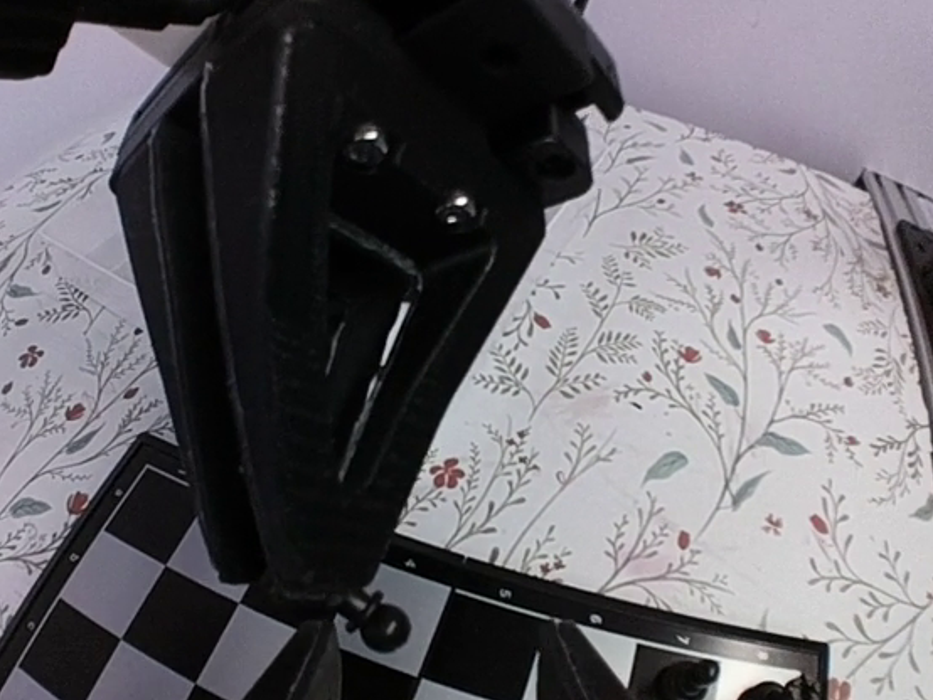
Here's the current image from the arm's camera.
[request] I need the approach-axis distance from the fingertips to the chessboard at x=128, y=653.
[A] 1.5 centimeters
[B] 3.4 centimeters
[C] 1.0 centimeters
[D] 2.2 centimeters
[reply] [B]
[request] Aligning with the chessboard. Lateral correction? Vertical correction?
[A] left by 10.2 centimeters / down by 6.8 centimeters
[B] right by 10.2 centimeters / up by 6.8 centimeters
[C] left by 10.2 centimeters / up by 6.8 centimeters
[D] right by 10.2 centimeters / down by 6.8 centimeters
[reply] [A]
